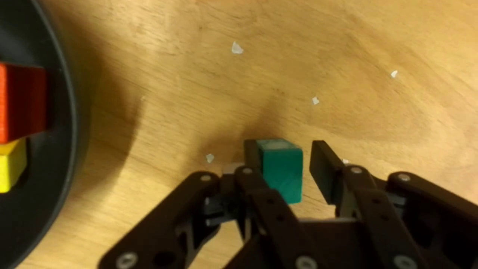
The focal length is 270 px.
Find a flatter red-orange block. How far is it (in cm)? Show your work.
Location: (22, 79)
Edge pixels: (23, 65), (23, 136)
Span in the image = 136 − 65 = 71 px
Real span ≈ 3.5 cm
Depth = focal length × real span / span in the image = 270 × 3.5 / 71 = 13.3 cm
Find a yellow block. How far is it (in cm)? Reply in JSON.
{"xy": [12, 150], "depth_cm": 14.8}
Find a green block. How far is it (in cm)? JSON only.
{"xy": [281, 154], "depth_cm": 14.9}
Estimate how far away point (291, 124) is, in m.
0.187
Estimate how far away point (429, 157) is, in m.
0.206
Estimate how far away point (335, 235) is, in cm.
8.9
